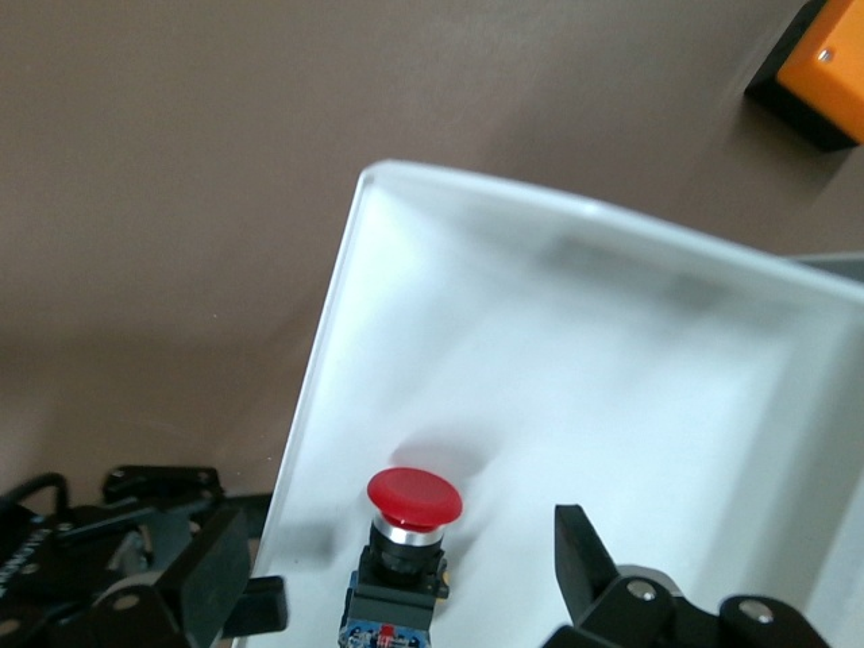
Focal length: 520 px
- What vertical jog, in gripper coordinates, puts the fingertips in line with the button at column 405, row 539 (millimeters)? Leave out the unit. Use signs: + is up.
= -27
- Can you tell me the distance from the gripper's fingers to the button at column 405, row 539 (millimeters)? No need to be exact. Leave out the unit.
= 44
